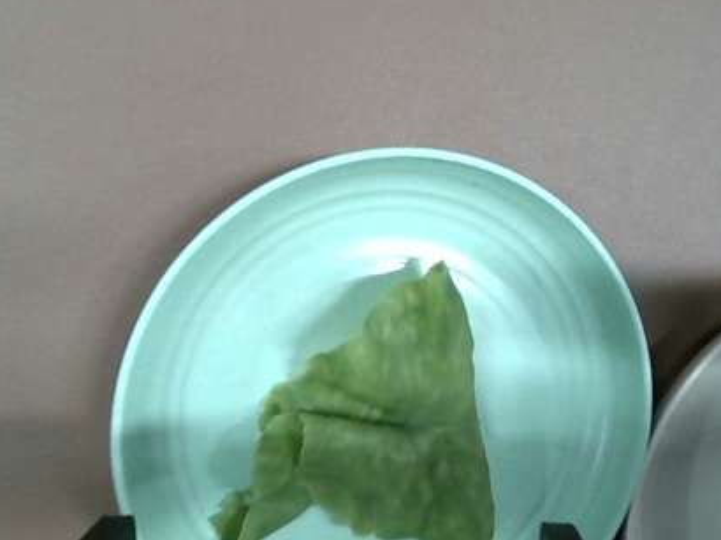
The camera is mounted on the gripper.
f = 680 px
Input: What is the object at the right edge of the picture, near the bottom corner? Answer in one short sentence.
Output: It is a round grey dish, only partly in view.
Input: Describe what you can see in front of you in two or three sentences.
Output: A pale mint-green plate sits on a brownish-grey surface with a folded piece of green lettuce leaf on it. Part of a round grey dish shows at the lower right, and two dark tips that look like gripper fingers show at the bottom edge.
Input: i need the depth for the lettuce at (x=385, y=430)
Give it in inches. A rough figure will do.
Output: 10
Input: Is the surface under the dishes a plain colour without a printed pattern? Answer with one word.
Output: Yes
